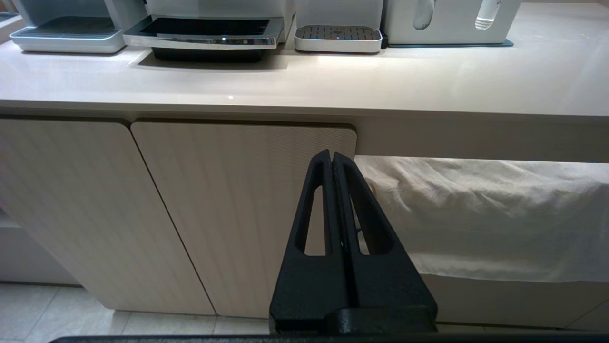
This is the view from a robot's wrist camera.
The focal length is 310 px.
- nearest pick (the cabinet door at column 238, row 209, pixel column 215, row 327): The cabinet door at column 238, row 209
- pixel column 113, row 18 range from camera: 0.66 m
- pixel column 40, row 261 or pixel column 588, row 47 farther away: Pixel column 40, row 261
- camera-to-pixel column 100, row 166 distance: 0.61 m
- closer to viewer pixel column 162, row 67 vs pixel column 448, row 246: Pixel column 162, row 67
